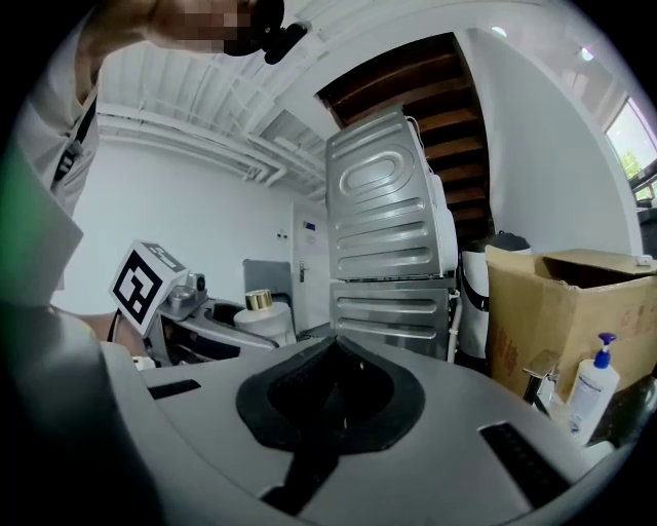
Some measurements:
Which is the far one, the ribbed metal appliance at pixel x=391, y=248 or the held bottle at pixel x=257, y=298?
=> the ribbed metal appliance
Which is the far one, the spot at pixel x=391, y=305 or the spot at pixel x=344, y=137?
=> the spot at pixel x=344, y=137
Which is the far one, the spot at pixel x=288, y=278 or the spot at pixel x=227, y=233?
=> the spot at pixel x=288, y=278
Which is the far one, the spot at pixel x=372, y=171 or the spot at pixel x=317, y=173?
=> the spot at pixel x=317, y=173
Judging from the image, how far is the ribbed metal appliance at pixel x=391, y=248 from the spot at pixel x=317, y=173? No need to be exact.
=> 1850 mm
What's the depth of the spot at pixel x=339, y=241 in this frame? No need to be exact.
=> 694 mm
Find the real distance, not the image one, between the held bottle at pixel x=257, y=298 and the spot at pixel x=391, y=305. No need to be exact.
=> 503 mm
